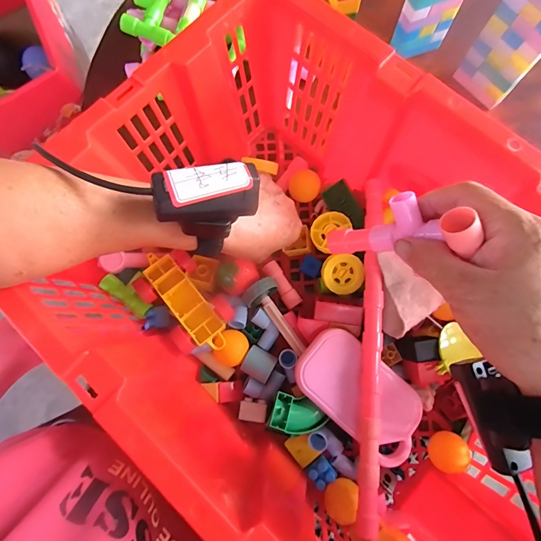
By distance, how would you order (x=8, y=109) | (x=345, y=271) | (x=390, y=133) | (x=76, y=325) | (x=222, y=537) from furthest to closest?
(x=8, y=109) → (x=345, y=271) → (x=390, y=133) → (x=76, y=325) → (x=222, y=537)

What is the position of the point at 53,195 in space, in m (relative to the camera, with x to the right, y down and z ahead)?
(-0.139, -0.048, 0.223)

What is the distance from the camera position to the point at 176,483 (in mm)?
217

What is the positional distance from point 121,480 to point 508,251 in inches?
10.90

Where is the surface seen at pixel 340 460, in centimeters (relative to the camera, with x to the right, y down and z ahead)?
(6.9, 18.7, 34.3)

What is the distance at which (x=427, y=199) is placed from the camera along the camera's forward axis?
0.718ft

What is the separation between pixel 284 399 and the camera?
1.075ft

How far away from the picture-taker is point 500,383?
18.8 centimetres

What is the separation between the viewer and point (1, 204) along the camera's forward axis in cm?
20.8

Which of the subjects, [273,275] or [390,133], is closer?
[390,133]

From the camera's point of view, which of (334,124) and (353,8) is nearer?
(334,124)

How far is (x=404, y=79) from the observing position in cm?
28.3

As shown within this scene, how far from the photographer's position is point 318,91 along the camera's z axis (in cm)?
35.4

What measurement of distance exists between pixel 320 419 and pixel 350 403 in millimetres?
34

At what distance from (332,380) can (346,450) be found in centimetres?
8.2

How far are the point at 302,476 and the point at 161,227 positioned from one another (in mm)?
265

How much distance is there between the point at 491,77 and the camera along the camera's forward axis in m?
0.433

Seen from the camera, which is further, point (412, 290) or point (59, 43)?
point (59, 43)

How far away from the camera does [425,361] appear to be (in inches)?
13.02

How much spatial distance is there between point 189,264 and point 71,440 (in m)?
0.178

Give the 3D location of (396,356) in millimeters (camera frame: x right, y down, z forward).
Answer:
(130, 88, 358)

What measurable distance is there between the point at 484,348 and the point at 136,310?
0.307m

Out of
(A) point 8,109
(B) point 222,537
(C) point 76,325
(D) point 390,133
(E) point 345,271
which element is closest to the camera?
(B) point 222,537
